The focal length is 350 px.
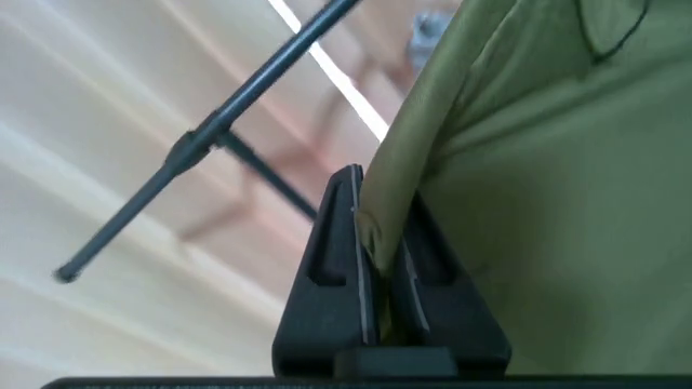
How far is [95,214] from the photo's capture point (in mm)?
532

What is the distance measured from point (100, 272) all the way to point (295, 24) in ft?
1.68

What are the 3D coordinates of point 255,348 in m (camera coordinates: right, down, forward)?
(-0.194, 0.345, 0.783)

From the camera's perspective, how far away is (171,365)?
73.3 cm

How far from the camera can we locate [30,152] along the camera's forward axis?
0.47 m

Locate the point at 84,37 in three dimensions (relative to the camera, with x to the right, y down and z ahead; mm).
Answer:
(-313, -191, 424)

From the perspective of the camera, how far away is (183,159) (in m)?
0.40

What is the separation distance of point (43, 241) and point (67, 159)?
0.487ft

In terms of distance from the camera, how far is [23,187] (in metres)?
0.49

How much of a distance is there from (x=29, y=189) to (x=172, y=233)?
197mm

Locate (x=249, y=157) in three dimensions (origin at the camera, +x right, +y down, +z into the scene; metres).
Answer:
(-0.110, -0.044, 0.416)

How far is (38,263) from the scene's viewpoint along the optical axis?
544 mm

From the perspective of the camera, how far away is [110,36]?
1.419ft

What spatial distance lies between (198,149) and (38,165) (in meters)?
0.27

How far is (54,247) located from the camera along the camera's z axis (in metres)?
0.54

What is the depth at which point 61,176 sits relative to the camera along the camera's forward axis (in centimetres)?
49.5
